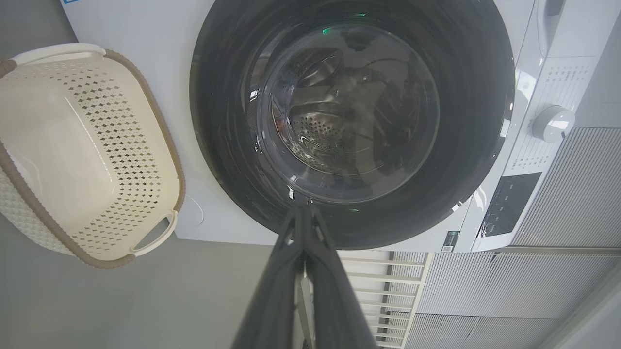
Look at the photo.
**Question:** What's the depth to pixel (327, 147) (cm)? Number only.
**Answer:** 41.9

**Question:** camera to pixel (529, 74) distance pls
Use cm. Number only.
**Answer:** 30.8

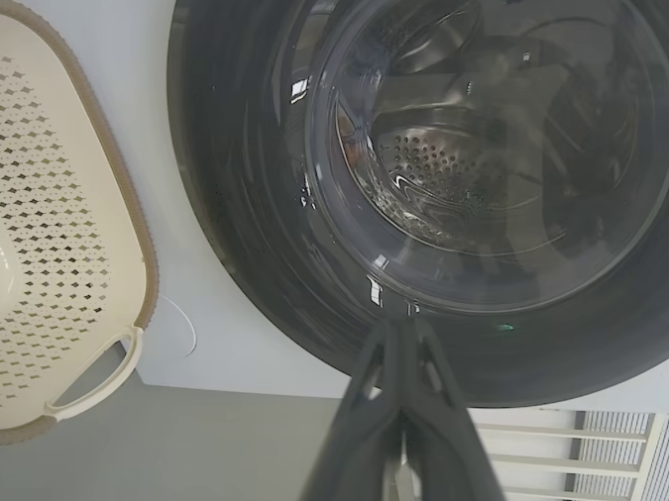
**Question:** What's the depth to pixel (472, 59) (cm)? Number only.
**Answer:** 35.0

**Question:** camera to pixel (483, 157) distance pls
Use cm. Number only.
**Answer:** 38.2

